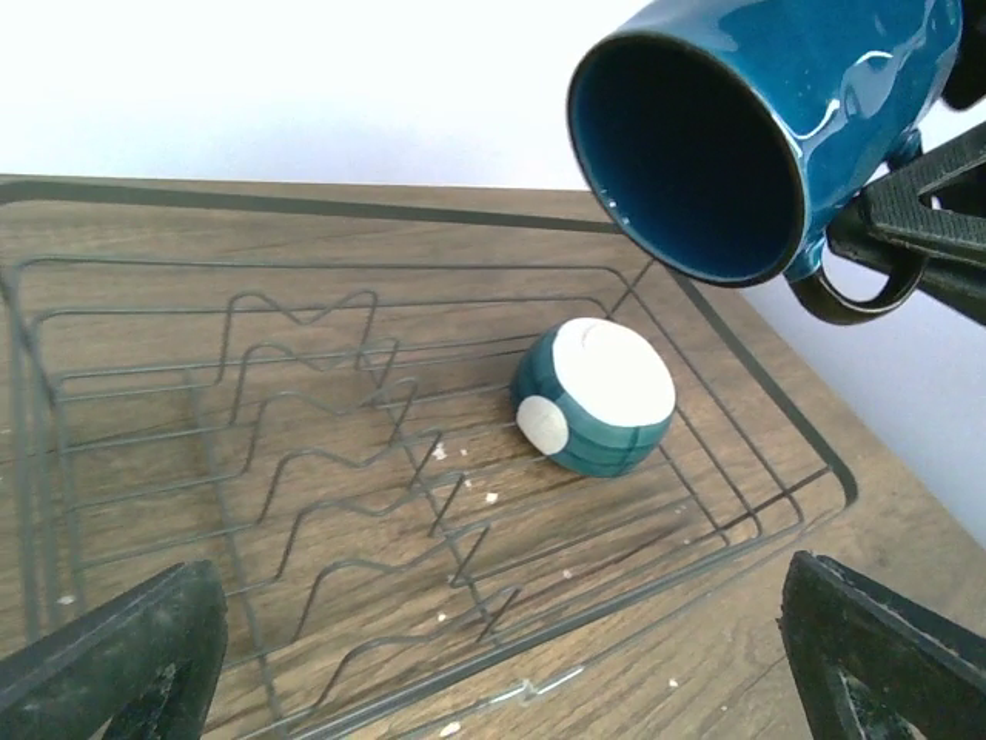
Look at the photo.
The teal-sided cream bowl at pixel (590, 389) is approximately 0.105 meters in width.
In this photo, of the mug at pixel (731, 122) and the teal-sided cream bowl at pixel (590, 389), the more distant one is the teal-sided cream bowl.
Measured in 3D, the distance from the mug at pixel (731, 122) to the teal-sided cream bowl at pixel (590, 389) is 0.199 meters.
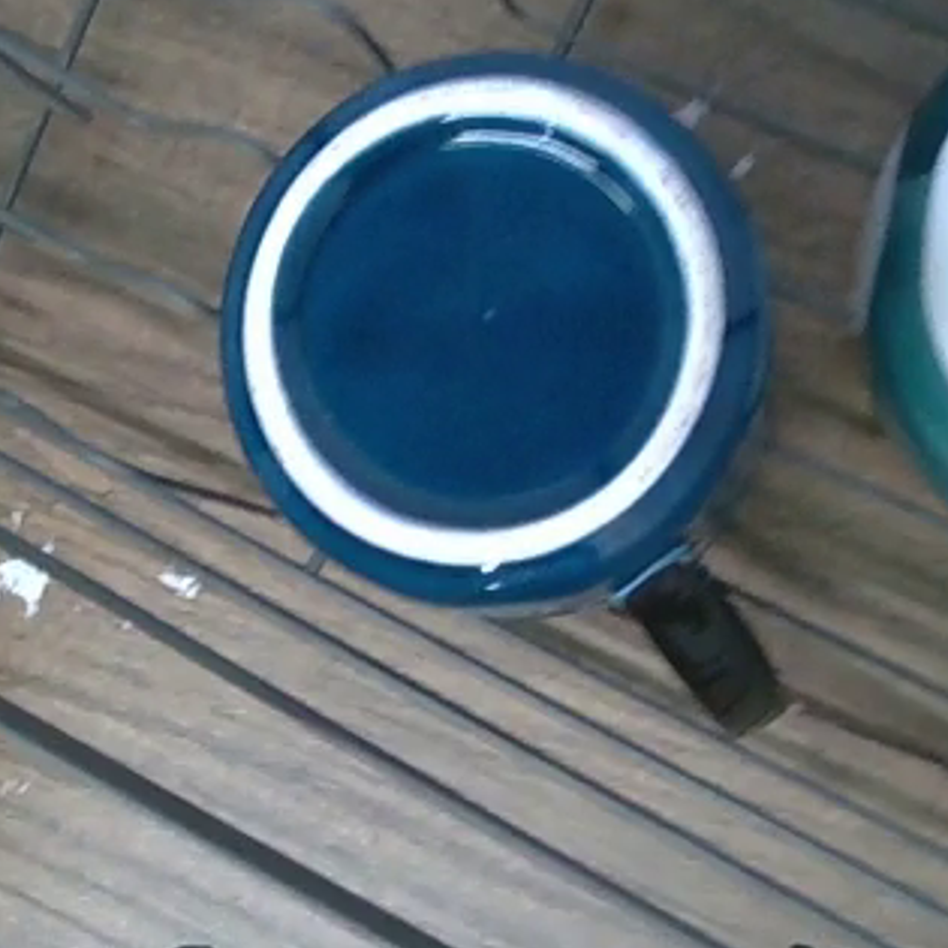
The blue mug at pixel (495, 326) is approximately 0.078 meters in width.
